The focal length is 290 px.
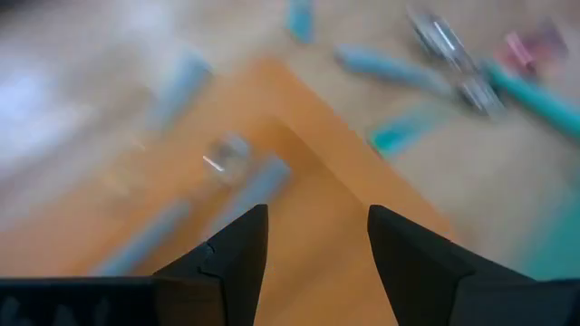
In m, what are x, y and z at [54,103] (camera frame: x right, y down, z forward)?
(-0.229, -0.060, 0.280)

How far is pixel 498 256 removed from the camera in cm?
22.2

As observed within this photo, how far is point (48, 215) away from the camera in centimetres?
24.2

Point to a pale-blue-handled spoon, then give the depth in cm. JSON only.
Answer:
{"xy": [262, 184], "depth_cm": 24.3}

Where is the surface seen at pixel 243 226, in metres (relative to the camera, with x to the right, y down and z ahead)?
(-0.014, 0.018, 0.084)

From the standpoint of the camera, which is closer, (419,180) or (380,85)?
(419,180)

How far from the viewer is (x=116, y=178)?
0.826ft

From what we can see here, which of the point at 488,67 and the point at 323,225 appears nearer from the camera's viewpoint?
the point at 323,225

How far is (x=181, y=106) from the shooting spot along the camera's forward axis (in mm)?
274

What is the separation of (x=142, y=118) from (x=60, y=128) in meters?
0.078

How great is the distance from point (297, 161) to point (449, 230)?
0.132m

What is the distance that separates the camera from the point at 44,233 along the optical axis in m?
0.237

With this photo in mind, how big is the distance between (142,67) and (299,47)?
15.7 centimetres

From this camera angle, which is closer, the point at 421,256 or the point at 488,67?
the point at 421,256

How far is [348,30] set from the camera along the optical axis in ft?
0.977

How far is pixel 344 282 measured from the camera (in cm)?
21.9

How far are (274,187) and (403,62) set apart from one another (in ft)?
0.574

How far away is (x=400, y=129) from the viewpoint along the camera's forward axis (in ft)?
0.850
